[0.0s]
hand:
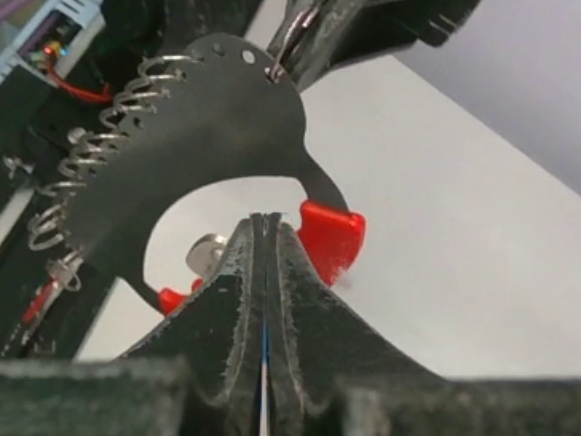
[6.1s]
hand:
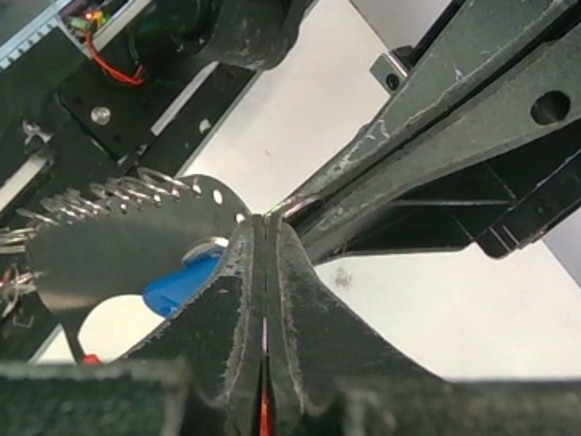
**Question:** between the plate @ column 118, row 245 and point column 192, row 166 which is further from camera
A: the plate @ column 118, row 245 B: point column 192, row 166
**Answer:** B

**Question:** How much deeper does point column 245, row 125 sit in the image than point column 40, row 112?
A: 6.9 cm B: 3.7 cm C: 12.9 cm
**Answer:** C

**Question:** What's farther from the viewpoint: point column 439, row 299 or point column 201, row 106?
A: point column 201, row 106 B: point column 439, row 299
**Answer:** B

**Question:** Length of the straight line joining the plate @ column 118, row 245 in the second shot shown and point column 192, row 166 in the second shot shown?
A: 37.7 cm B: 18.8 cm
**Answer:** A

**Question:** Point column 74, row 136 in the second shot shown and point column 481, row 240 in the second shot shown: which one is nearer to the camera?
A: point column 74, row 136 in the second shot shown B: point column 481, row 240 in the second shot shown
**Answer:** B

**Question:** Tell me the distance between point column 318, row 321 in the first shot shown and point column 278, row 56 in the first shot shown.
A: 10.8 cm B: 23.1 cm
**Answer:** A

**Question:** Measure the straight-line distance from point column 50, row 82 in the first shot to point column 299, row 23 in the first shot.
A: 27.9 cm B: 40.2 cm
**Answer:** B

